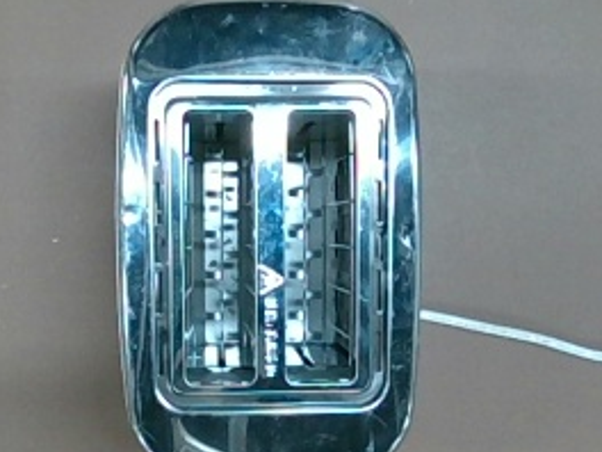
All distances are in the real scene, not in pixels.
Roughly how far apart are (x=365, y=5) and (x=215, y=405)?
323 millimetres

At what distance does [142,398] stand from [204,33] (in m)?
0.185

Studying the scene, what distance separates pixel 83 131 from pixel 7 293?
12.5 centimetres

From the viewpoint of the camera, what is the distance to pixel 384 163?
45.9 centimetres

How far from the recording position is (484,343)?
2.108 ft

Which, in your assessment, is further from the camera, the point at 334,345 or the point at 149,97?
the point at 334,345

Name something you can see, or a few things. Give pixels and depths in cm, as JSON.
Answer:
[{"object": "toaster", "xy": [270, 302], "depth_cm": 44.9}]

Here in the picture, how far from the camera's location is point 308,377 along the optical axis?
0.460 m

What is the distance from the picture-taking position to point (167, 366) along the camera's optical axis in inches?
17.54

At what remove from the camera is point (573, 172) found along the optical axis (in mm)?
649

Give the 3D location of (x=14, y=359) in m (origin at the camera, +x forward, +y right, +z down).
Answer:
(0.610, -0.203, 0.095)

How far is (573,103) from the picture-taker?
650 millimetres

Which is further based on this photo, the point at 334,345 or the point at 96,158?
the point at 96,158

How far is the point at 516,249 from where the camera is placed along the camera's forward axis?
0.645 metres

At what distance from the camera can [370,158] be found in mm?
459

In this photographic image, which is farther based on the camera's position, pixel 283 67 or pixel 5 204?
pixel 5 204

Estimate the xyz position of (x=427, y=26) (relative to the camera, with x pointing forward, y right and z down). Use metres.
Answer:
(0.640, 0.087, -0.138)

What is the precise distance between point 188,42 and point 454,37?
0.259 metres
